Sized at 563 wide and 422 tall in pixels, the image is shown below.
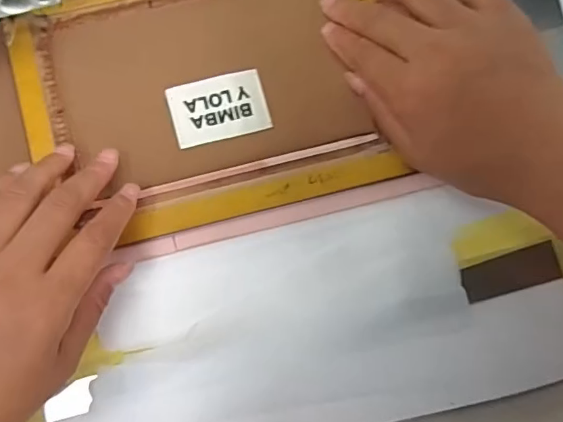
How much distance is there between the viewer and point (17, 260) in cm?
21.0

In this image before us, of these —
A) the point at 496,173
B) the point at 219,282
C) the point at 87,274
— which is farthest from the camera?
the point at 219,282

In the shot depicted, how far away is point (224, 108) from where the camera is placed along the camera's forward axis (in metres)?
0.299

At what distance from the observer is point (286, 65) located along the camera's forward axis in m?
0.306

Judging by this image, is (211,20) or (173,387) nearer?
(173,387)

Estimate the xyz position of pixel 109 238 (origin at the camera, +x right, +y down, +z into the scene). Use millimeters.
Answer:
(-87, 13, 237)

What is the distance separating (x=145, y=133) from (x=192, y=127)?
1.14 inches

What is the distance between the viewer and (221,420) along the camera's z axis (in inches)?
11.04

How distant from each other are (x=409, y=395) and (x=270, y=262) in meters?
0.111

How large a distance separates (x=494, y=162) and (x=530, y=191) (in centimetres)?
2.4

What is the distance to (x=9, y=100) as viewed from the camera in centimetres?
28.2

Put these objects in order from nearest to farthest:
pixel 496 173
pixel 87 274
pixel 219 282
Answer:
pixel 87 274 < pixel 496 173 < pixel 219 282

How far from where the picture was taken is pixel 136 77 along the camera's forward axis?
0.975 ft

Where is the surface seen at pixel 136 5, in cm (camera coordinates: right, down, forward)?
(-9.2, -13.0, 29.8)

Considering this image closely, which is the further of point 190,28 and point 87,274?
point 190,28

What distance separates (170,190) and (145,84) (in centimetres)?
7.0

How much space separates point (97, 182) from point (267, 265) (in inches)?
4.35

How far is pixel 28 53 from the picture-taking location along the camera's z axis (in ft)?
0.934

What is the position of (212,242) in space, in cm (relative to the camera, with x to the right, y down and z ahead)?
(-4.3, 1.9, 29.1)

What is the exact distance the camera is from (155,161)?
29.1 cm

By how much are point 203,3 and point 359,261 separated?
0.621ft

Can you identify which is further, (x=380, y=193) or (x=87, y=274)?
(x=380, y=193)

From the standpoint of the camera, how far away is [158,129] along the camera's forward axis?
295 mm
